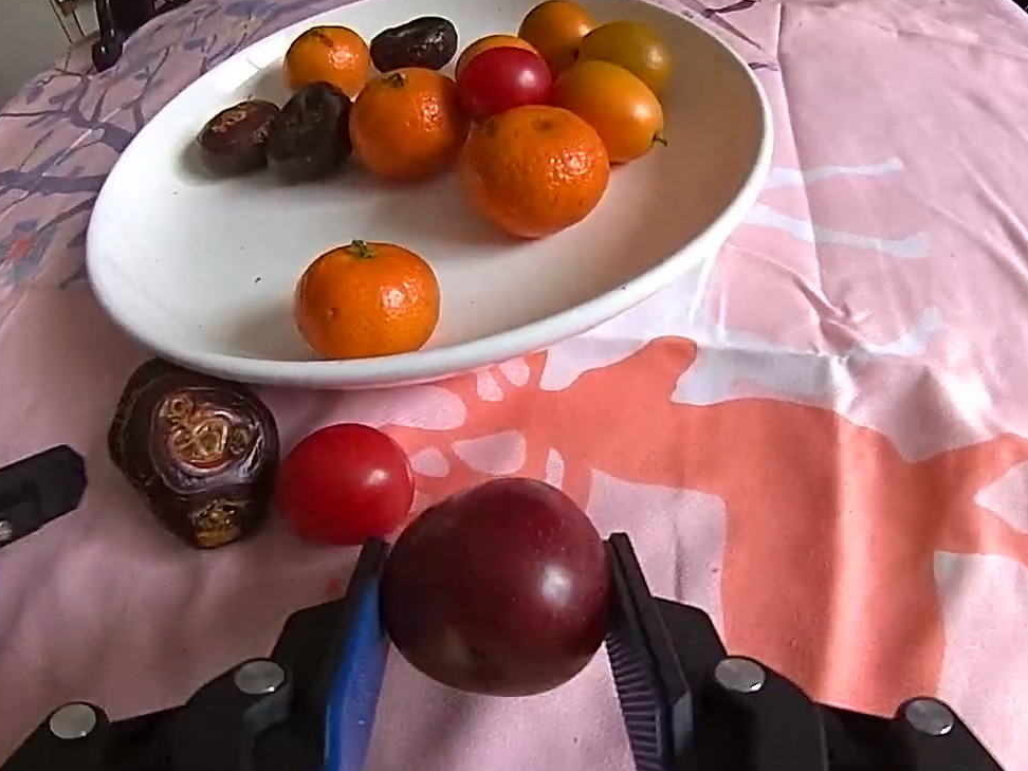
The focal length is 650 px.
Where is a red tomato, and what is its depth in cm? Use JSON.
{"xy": [343, 483], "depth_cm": 14.2}
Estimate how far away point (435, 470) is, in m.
0.17
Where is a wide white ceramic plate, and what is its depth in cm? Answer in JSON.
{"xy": [196, 259], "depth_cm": 22.1}
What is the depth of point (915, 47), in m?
0.27
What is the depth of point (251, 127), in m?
0.24
